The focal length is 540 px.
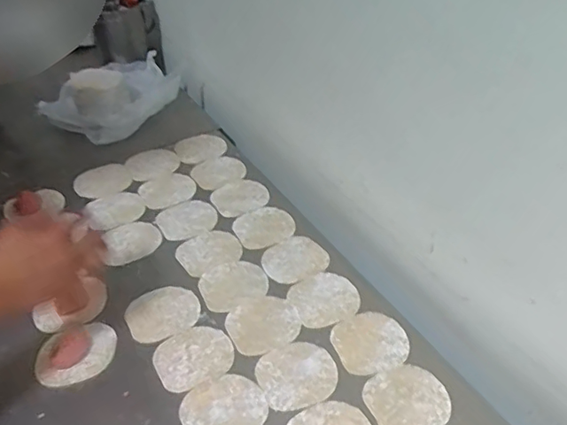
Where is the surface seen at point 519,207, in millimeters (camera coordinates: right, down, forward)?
(242, -5, 547)

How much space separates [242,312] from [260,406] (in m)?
0.128

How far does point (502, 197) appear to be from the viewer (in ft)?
1.850

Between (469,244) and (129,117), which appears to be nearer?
(469,244)

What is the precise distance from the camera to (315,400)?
0.566m

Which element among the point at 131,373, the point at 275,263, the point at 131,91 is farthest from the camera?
the point at 131,91

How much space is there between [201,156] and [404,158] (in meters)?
0.367

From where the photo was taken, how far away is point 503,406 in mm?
525

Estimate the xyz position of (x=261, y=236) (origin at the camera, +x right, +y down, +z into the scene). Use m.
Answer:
(-0.030, 0.034, 0.761)

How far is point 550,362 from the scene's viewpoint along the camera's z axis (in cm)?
50.5

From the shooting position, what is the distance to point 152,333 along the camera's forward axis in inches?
25.58

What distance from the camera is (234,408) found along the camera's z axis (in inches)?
22.22

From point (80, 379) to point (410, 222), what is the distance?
41.7 cm

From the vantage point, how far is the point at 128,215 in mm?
812

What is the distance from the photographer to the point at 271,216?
2.591 feet

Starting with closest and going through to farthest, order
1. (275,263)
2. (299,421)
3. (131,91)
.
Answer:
(299,421) → (275,263) → (131,91)

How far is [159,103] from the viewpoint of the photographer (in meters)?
1.019

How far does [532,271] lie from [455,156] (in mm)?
163

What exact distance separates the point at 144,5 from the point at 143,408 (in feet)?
2.517

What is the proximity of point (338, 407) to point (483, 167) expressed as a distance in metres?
0.300

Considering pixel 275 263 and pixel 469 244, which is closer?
pixel 469 244

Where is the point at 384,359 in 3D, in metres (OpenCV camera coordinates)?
(0.112, 0.163, 0.601)

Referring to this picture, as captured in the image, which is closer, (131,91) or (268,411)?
(268,411)
